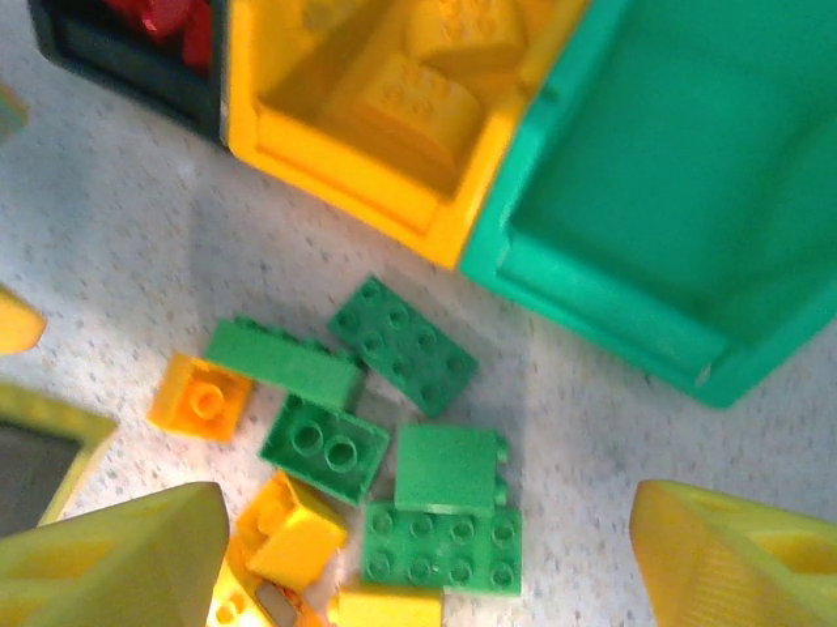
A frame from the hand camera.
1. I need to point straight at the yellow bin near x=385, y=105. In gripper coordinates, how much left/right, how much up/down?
Move the gripper 1.9 centimetres to the left and 5.6 centimetres up.
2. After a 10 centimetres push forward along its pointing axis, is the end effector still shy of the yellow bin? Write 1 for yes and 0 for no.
1
